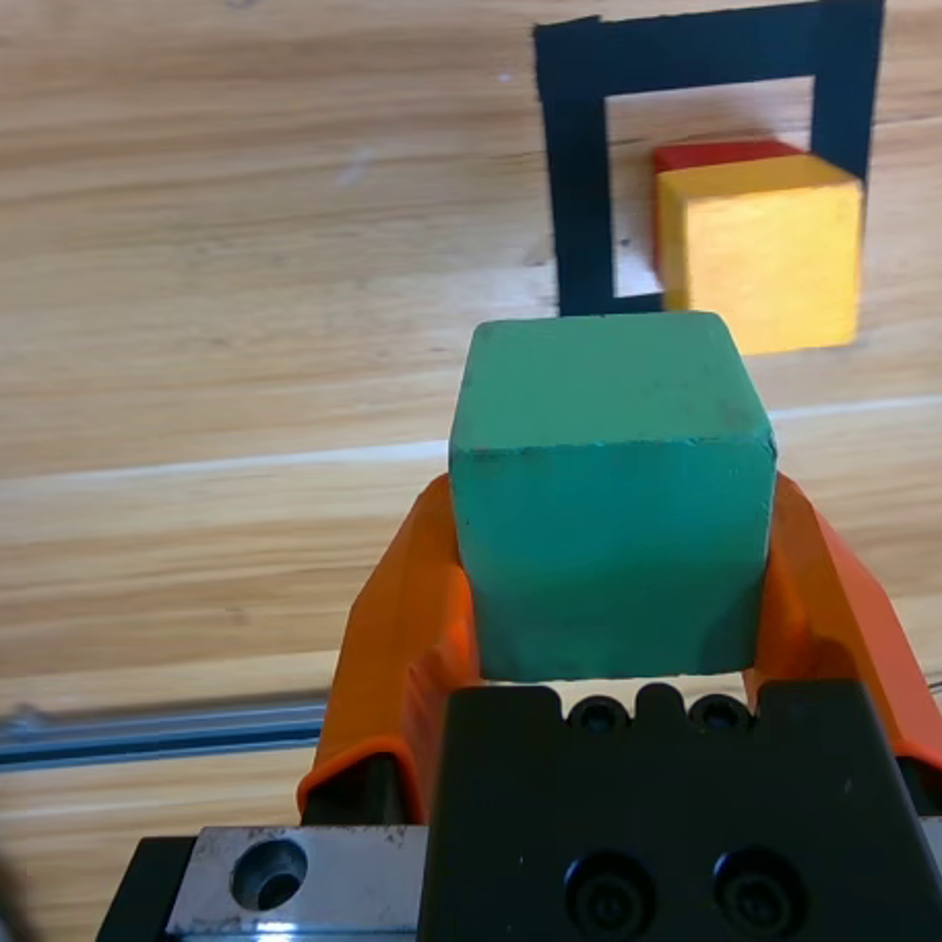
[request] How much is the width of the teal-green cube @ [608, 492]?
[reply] 4.2 cm.
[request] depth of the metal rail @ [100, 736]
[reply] 33.3 cm.
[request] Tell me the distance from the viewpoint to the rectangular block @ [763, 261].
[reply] 18.7 cm.
